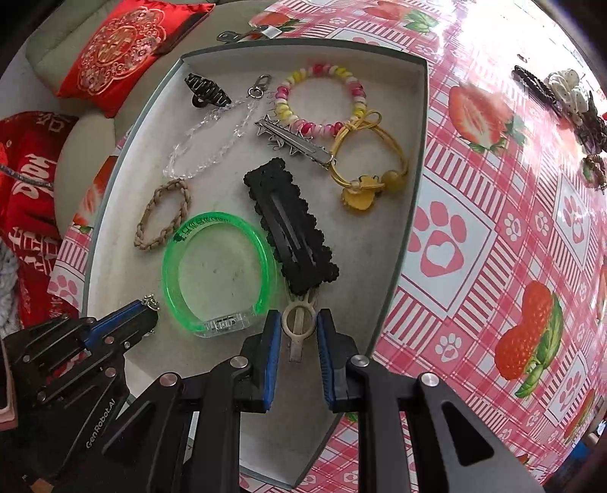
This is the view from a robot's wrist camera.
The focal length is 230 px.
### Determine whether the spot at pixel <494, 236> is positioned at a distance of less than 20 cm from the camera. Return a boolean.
True

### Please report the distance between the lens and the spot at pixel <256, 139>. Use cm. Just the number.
14

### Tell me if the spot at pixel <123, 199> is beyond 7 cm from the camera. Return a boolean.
True

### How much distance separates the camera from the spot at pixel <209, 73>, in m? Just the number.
0.15

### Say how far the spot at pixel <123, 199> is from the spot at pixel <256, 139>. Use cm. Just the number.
13

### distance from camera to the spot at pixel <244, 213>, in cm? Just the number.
14

